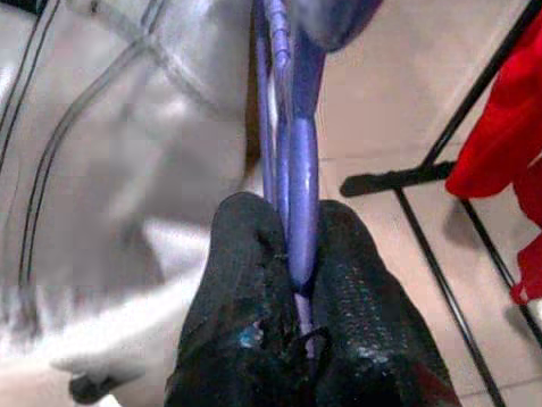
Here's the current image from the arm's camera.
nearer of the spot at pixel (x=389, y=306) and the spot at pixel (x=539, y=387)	spot at pixel (x=389, y=306)
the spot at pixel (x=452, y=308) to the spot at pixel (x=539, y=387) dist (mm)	178
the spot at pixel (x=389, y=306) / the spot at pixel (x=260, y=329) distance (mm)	19
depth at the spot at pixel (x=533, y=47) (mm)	575
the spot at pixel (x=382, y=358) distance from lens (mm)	59
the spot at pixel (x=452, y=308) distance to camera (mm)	845
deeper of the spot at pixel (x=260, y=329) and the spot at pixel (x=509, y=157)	spot at pixel (x=509, y=157)
